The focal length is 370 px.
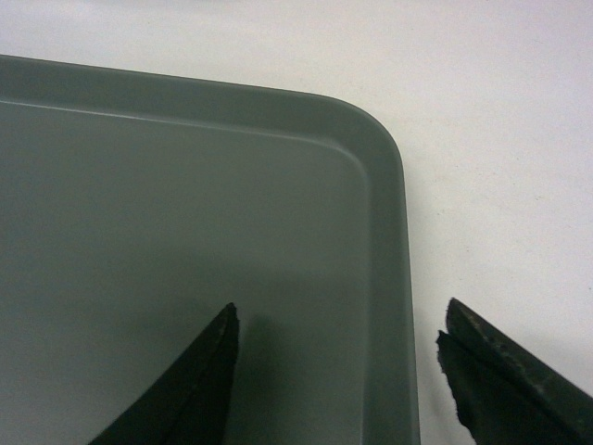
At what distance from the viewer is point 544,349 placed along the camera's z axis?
114mm

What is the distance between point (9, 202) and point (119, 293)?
0.057 metres

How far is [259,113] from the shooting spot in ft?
0.490

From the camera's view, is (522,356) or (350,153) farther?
(350,153)

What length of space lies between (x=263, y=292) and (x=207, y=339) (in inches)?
1.38

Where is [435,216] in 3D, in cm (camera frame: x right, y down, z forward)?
(5.1, -0.5, 14.2)

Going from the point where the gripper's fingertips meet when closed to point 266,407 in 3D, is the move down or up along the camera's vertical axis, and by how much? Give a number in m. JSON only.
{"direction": "down", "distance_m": 0.024}

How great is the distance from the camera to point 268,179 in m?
0.140

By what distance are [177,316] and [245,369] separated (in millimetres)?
26

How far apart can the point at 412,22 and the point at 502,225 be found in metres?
0.151

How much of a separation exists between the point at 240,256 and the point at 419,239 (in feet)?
0.212

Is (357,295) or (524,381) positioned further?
(357,295)

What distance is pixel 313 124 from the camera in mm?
148

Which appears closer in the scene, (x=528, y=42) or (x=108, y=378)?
(x=108, y=378)

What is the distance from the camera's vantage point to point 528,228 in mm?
140

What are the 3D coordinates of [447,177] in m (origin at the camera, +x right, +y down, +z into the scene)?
(0.059, -0.021, 0.154)

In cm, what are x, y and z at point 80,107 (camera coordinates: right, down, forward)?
(-9.3, -5.1, 15.4)

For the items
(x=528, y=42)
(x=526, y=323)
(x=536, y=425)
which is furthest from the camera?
(x=528, y=42)

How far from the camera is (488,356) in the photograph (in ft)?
0.254

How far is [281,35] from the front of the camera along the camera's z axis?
0.208 metres

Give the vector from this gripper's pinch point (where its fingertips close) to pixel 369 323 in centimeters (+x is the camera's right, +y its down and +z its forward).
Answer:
(1.0, 0.5, 0.8)

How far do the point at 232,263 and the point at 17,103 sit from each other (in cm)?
12.2

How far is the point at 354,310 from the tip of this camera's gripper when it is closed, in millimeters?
12

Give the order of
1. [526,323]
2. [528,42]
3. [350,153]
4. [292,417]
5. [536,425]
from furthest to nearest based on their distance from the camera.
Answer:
[528,42], [350,153], [526,323], [292,417], [536,425]

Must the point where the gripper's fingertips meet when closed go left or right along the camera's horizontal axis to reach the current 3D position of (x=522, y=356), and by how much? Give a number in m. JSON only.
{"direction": "right", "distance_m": 0.034}

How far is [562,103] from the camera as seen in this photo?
0.187m

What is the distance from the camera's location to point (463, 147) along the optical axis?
0.164 m
